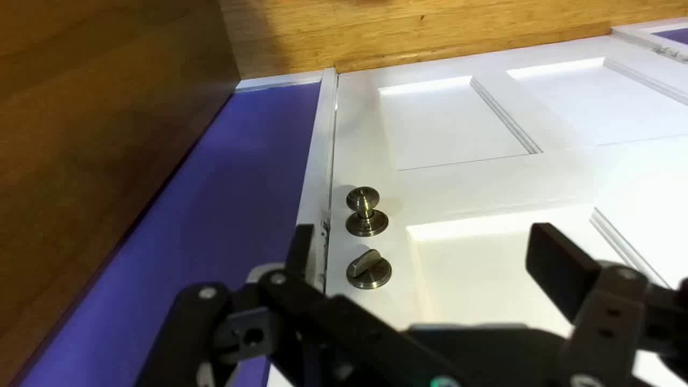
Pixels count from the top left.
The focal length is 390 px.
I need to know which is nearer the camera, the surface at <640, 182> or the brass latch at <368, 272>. The brass latch at <368, 272>
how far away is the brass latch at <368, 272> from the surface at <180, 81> 701 millimetres
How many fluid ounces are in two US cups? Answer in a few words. 16 US fluid ounces
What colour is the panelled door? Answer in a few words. White
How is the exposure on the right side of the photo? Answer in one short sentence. The right side is very bright and looks washed out in places.
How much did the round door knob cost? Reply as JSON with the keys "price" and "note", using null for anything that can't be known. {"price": null, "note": "The photo doesn't show what the knob cost."}
